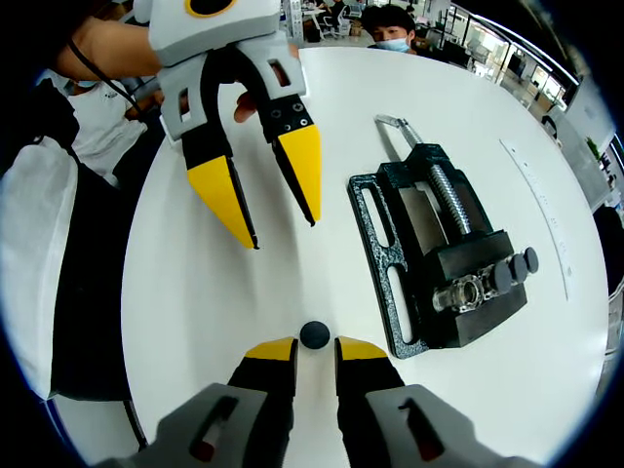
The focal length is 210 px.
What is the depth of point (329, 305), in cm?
13.9
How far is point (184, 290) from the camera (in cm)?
14.6
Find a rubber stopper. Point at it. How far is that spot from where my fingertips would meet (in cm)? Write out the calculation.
Where the fingertips would meet: pixel (321, 335), depth: about 12.5 cm
Rubber stopper: pixel (313, 334), depth: about 11.9 cm
Ahead = object depth - fingertip depth = 11.9 - 12.5 = -0.6 cm
Right of the fingertips: about -0.5 cm
Down from the fingertips: about -0.3 cm
Distance = sqrt(ahead^2 + right^2 + down^2) = sqrt((-0.6)^2 + (-0.5)^2 + (-0.3)^2) = 0.8 cm
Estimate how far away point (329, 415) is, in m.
0.107
